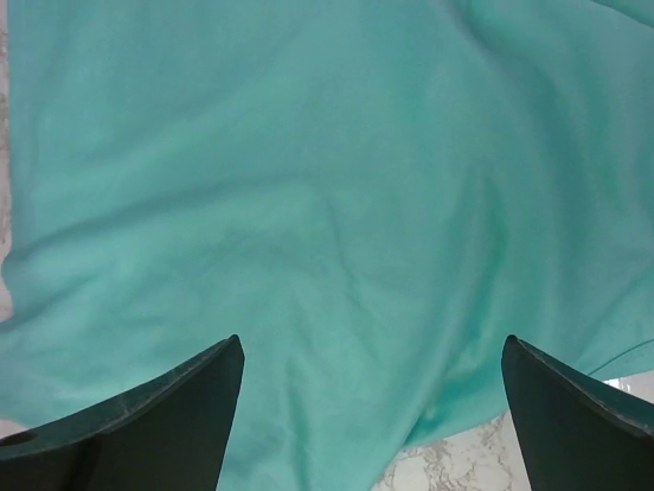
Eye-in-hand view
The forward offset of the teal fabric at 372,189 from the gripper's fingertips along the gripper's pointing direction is 6 inches.
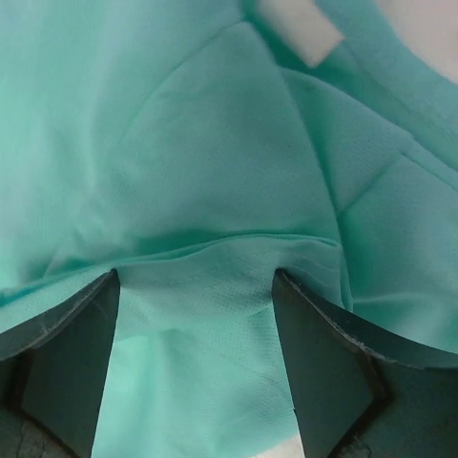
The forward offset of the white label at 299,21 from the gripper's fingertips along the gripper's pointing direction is 2 inches.
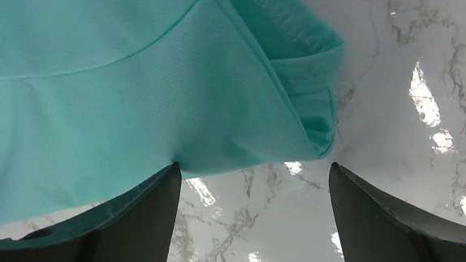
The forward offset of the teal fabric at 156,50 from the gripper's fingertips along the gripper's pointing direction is 1 inch.
